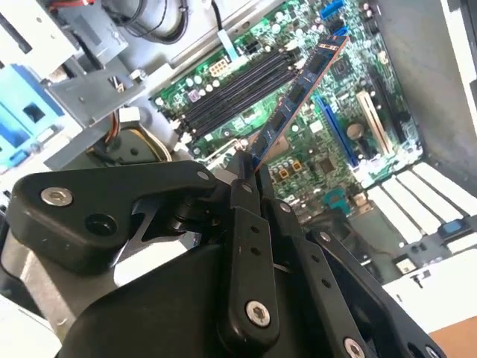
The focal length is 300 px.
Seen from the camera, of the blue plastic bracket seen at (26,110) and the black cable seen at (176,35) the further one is the black cable.
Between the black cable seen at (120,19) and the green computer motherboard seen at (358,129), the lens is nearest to the black cable.
